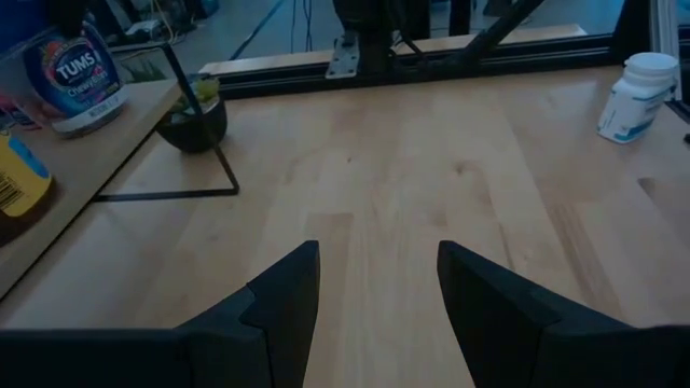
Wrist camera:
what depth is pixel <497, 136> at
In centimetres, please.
42.6 centimeters
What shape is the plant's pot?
Rounded, like a bowl
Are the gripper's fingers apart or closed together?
Apart
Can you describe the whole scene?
A light wooden tabletop fills most of the view, with two dark gripper fingers reaching in from the bottom. On the left is a raised wooden shelf with a black metal bracket, holding a Tums container and part of another container with a yellow label, and a small potted plant sits behind the bracket. A white bottle is at the right, and a black frame runs along the back edge of the table.
